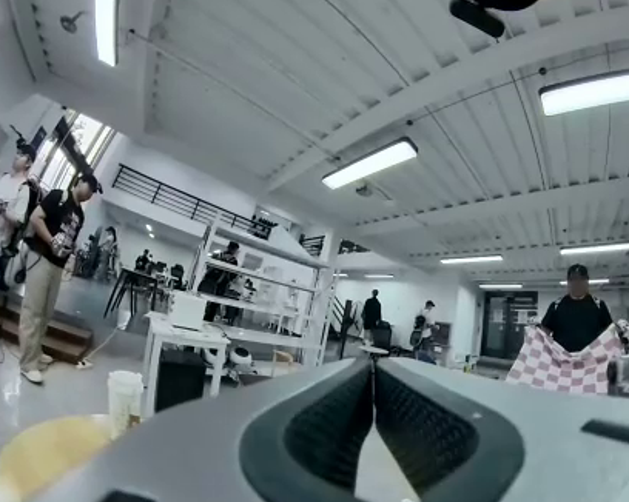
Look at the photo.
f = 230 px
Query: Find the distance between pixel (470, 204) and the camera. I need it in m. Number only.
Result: 2.68
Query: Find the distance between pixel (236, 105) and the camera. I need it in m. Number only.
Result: 2.20
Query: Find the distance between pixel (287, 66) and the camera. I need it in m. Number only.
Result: 1.63
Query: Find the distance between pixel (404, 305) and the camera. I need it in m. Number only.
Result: 4.80
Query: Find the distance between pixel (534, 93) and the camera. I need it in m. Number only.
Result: 1.03
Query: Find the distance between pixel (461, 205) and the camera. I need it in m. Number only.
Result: 2.80
